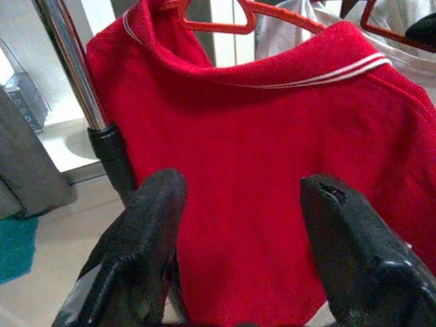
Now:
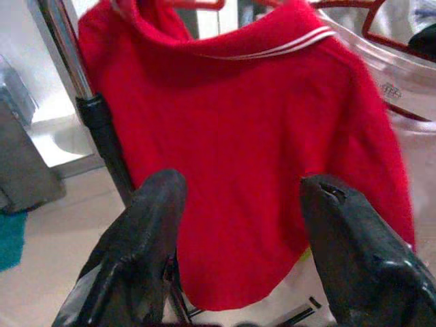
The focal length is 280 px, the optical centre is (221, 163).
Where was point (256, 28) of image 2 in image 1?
moved
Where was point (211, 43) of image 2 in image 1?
moved
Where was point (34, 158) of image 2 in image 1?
[46, 163]
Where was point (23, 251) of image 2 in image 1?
[34, 257]
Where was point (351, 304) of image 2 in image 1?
on the gripper
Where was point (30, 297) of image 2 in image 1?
[40, 304]
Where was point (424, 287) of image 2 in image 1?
on the gripper
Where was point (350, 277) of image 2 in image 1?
on the gripper
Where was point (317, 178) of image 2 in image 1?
on the gripper
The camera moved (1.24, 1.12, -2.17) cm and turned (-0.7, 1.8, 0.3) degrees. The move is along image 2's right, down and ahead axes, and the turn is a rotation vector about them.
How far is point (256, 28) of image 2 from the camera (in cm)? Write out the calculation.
Same point in image 1: it moved, so can't triangulate
Depth ≈ 21.8 cm
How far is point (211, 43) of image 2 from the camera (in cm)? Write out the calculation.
Same point in image 1: it moved, so can't triangulate
Depth ≈ 23.0 cm
